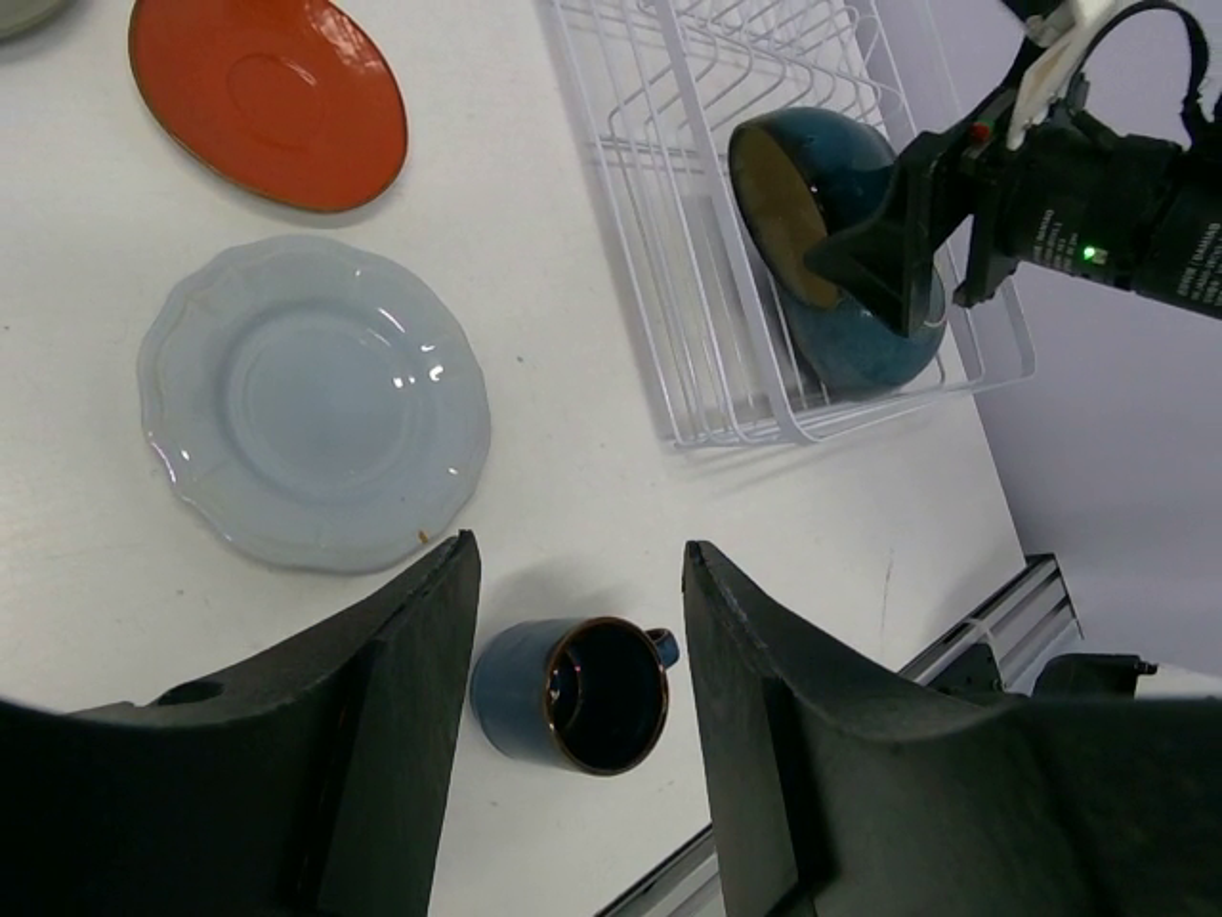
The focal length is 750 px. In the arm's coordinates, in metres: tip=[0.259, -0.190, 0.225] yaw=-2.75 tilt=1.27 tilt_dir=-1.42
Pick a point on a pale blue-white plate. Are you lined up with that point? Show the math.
Pale blue-white plate: at (316, 400)
Going straight down, the gripper lands at: (286, 624)
Error right in the picture ≈ -0.003 m
Error up in the picture ≈ 0.097 m
Picture right, in the arm's axes = (cos(yaw), sin(yaw)) = (cos(-2.75), sin(-2.75)) = (-0.924, -0.382)
Picture up, in the arm's axes = (-sin(yaw), cos(yaw)) = (0.382, -0.924)
Move = error right × picture right + error up × picture up = -0.003 × (-0.924, -0.382) + 0.097 × (0.382, -0.924) = (0.040, -0.088) m
Target = tip + move = (0.259, -0.190) + (0.040, -0.088) = (0.299, -0.278) m
Distance to move = √(0.040² + (-0.088)²) = 0.097 m
Lined up (within 0.02 m)? 0.097 ≥ 0.02, so no
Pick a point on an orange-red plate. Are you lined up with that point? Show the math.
Orange-red plate: at (273, 90)
Going straight down, the gripper lands at: (286, 624)
Error right in the picture ≈ -0.044 m
Error up in the picture ≈ 0.239 m
Picture right, in the arm's axes = (cos(yaw), sin(yaw)) = (cos(-2.75), sin(-2.75)) = (-0.924, -0.382)
Picture up, in the arm's axes = (-sin(yaw), cos(yaw)) = (0.382, -0.924)
Move = error right × picture right + error up × picture up = -0.044 × (-0.924, -0.382) + 0.239 × (0.382, -0.924) = (0.132, -0.204) m
Target = tip + move = (0.259, -0.190) + (0.132, -0.204) = (0.391, -0.394) m
Distance to move = √(0.132² + (-0.204)²) = 0.243 m
Lined up (within 0.02 m)? 0.243 ≥ 0.02, so no
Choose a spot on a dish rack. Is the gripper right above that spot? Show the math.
Dish rack: at (711, 297)
Going straight down, the gripper lands at: (286, 624)
Error right in the picture ≈ 0.247 m
Error up in the picture ≈ 0.238 m
Picture right, in the arm's axes = (cos(yaw), sin(yaw)) = (cos(-2.75), sin(-2.75)) = (-0.924, -0.382)
Picture up, in the arm's axes = (-sin(yaw), cos(yaw)) = (0.382, -0.924)
Move = error right × picture right + error up × picture up = 0.247 × (-0.924, -0.382) + 0.238 × (0.382, -0.924) = (-0.137, -0.314) m
Target = tip + move = (0.259, -0.190) + (-0.137, -0.314) = (0.122, -0.504) m
Distance to move = √((-0.137)² + (-0.314)²) = 0.343 m
Lined up (within 0.02 m)? 0.343 ≥ 0.02, so no
